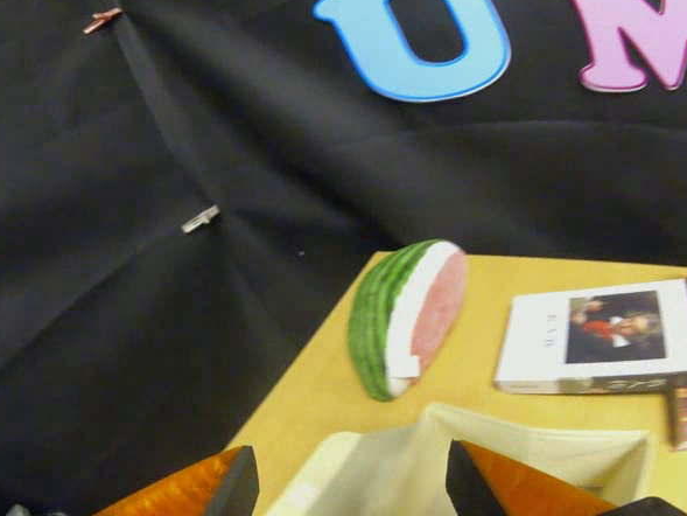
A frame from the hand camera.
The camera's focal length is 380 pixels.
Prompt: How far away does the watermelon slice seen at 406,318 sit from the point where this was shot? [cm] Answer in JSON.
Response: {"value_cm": 50.1}

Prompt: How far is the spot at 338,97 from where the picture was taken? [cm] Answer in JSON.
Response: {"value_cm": 71.6}

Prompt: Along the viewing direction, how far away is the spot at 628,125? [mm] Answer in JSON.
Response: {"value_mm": 494}

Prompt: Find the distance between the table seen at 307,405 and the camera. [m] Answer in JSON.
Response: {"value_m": 0.578}

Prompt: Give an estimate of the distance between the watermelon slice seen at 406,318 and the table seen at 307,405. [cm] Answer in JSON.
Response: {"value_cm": 24.5}

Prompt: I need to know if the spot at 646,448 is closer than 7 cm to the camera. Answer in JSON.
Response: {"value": false}

